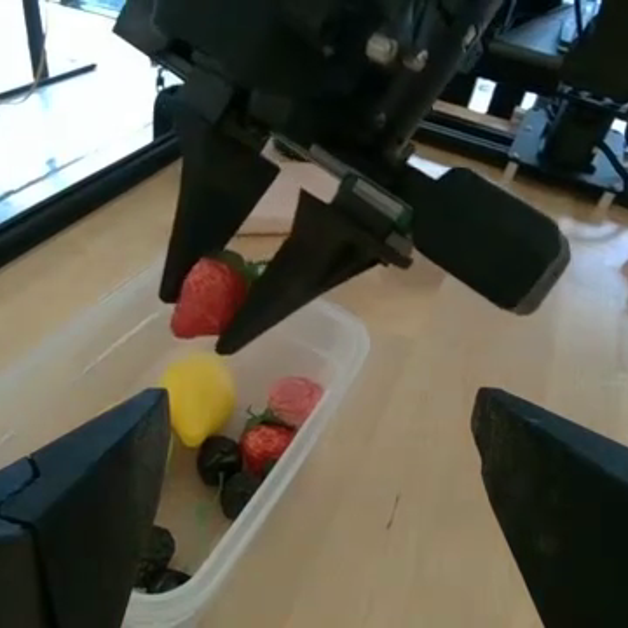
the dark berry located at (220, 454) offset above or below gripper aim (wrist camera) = 10.6 cm down
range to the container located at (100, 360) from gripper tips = 18.3 cm
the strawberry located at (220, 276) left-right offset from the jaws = 3.0 cm left
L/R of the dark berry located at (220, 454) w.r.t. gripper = left
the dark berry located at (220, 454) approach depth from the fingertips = 14.9 cm
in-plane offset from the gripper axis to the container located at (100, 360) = 9.2 cm left, 5.4 cm down
